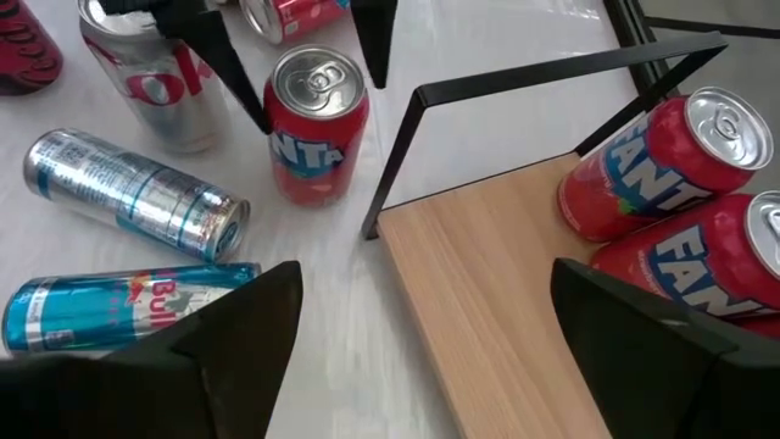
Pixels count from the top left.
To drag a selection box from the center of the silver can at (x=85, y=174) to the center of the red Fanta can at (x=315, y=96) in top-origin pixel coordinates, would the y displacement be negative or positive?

negative

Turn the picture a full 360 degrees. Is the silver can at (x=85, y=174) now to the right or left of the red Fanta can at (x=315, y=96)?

left

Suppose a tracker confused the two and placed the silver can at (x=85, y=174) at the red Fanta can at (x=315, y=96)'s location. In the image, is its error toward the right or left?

right

